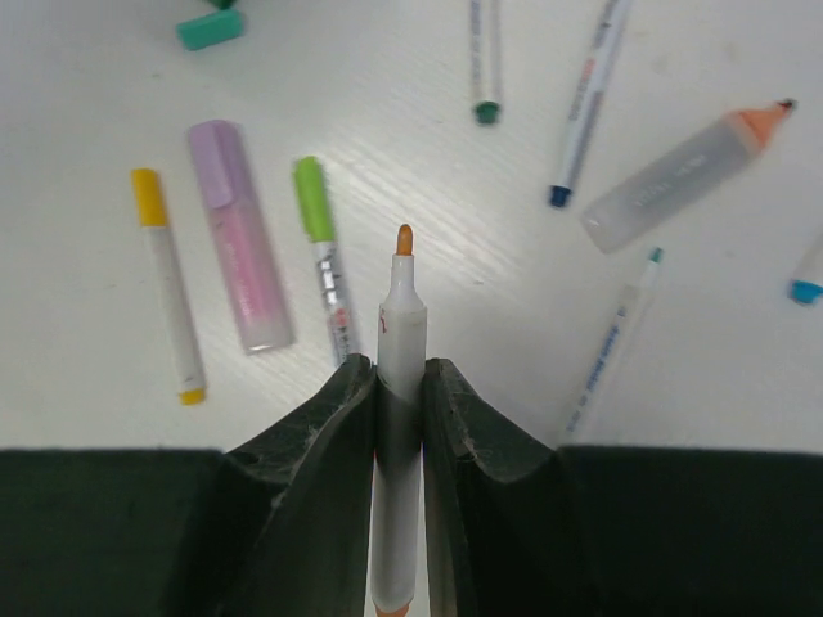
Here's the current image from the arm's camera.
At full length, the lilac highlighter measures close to eleven centimetres.
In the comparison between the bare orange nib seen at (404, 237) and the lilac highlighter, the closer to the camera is the bare orange nib.
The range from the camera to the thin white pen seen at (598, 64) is twenty-three centimetres.
